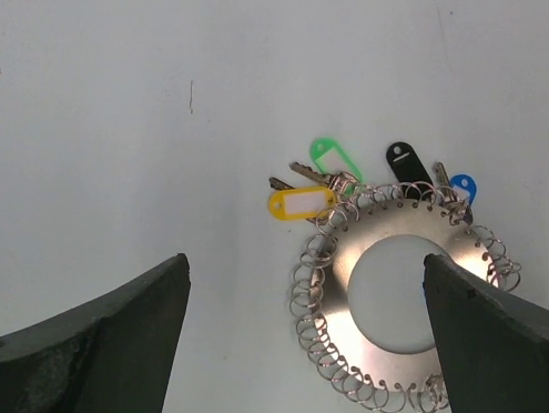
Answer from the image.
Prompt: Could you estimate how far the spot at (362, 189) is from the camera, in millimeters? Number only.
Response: 324

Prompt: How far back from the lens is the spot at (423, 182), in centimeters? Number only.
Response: 32

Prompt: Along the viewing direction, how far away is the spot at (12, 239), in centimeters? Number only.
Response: 31

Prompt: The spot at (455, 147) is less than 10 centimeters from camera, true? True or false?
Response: False

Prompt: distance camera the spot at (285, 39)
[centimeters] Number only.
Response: 34

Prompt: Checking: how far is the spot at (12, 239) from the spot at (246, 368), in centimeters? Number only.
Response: 19

